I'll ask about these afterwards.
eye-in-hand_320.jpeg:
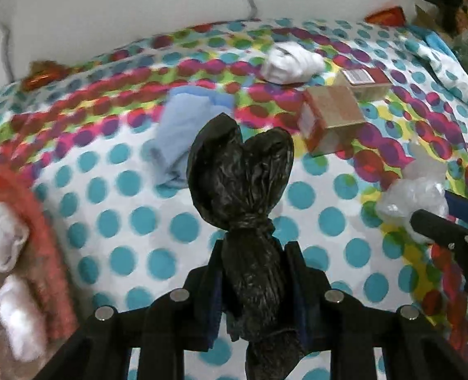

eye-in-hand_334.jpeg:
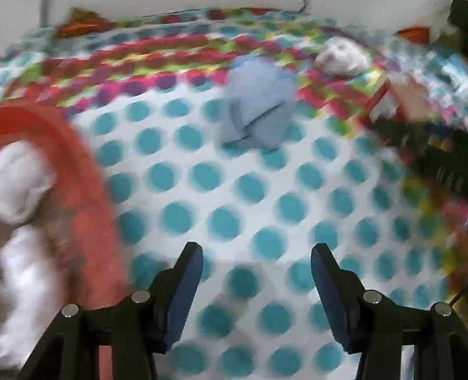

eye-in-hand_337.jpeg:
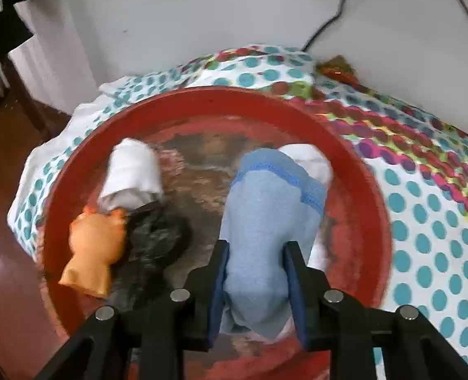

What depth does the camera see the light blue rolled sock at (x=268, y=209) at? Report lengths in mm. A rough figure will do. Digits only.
114
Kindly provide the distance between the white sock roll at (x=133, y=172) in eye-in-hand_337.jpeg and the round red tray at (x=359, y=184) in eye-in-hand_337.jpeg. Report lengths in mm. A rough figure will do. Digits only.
209
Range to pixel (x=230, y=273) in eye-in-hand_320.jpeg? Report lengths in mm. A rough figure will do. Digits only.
96
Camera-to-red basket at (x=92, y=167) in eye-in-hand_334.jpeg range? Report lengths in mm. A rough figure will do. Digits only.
141
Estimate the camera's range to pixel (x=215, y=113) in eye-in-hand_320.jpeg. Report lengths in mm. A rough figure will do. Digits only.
211
